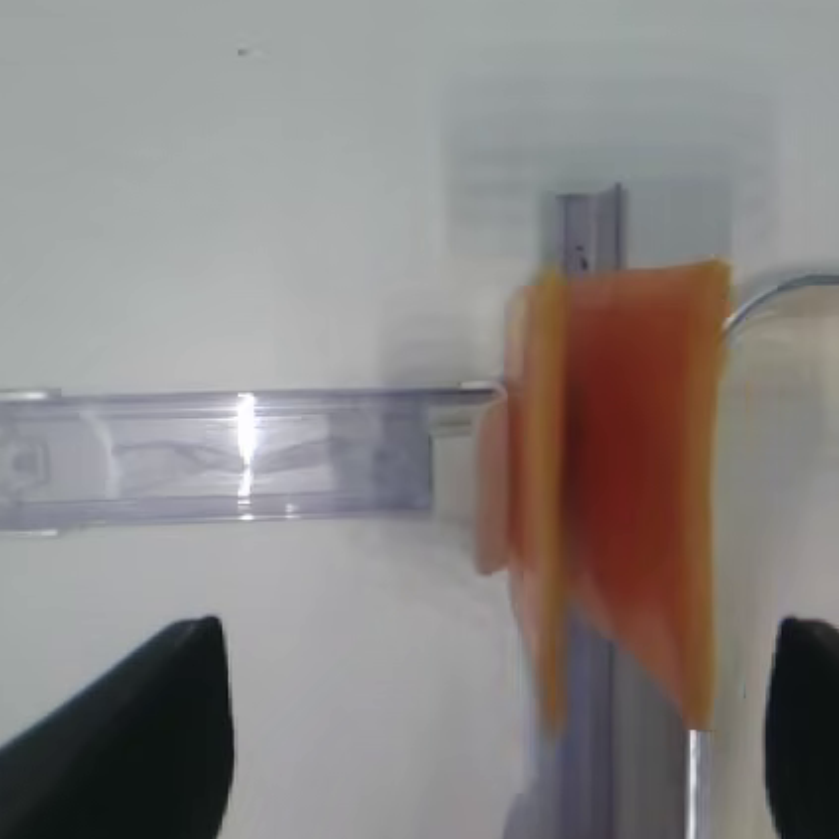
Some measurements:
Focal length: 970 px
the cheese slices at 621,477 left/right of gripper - right
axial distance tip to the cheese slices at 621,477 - 0.084 m
